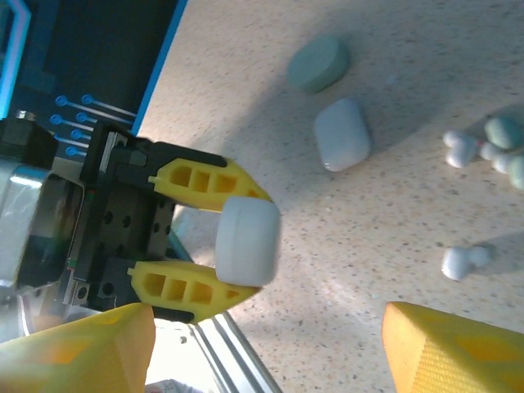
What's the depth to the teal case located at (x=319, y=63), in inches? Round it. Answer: 11 in
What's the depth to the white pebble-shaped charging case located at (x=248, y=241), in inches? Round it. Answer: 6 in
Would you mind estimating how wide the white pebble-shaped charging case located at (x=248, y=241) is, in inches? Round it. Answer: 1 in
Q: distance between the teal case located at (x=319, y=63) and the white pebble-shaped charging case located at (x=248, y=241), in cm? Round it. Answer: 21 cm
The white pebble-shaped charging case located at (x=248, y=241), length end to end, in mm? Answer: 41 mm
